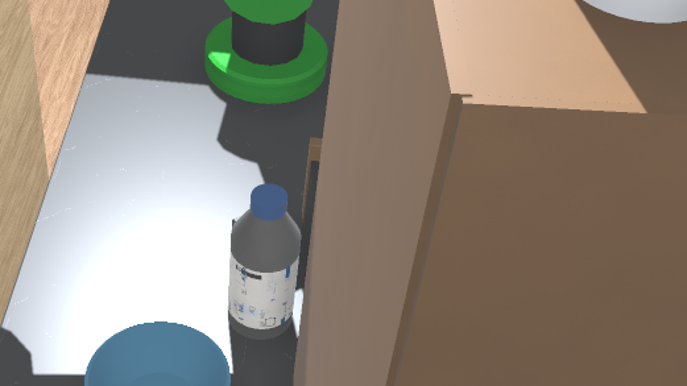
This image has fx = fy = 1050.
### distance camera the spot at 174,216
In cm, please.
About 102.3 centimetres.

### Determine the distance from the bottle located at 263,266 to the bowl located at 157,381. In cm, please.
About 13.4 centimetres.

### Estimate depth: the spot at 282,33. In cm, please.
About 113.6 centimetres.

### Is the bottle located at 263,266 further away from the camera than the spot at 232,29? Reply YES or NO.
NO.

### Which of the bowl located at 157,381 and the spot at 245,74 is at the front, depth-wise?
The bowl located at 157,381.

